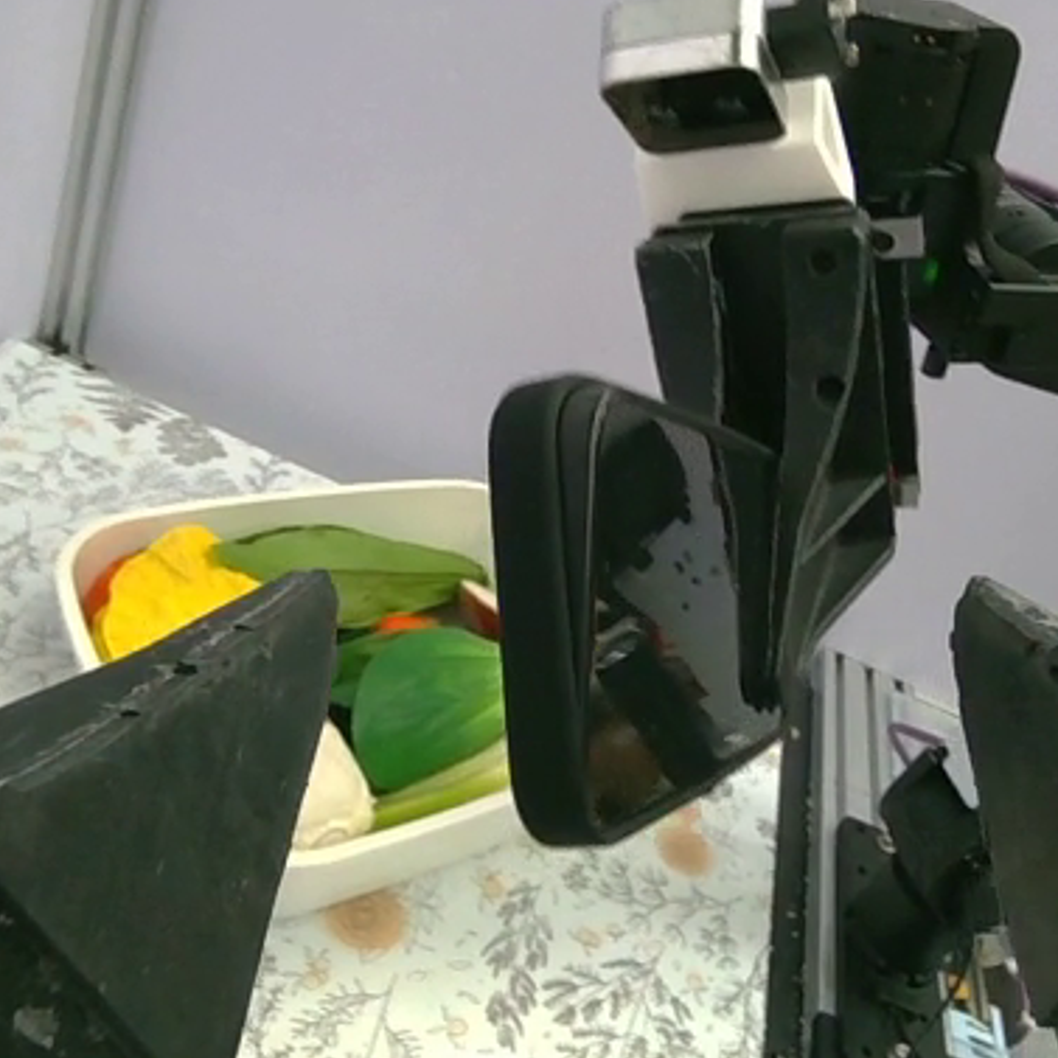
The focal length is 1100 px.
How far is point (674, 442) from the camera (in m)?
0.205
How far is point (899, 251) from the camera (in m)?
0.291
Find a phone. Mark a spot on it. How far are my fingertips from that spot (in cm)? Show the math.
Where the fingertips would meet: at (635, 601), depth: about 14.9 cm
Phone: at (630, 506), depth: about 18.5 cm
Ahead = object depth - fingertip depth = 18.5 - 14.9 = 3.6 cm
Right of the fingertips: about -0.1 cm
Down from the fingertips: about -1.1 cm
Straight-line distance = sqrt(ahead^2 + right^2 + down^2) = sqrt(3.6^2 + (-0.1)^2 + (-1.1)^2) = 3.8 cm
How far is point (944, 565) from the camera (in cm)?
94.6
